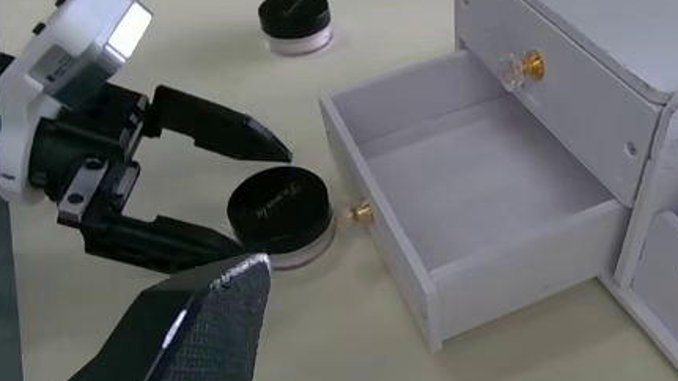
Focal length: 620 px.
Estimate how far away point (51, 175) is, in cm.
25.9
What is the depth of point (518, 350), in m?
0.288
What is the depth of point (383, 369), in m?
0.283
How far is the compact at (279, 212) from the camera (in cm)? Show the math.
True span ≈ 5.7 cm
Endpoints: (269, 169), (293, 268)
Apparent span = √((293 − 269)² + (268 − 169)²) = 102 px
Distance = focal length × true span ÷ apparent span = 620 × 5.7 ÷ 102 = 34.6 cm
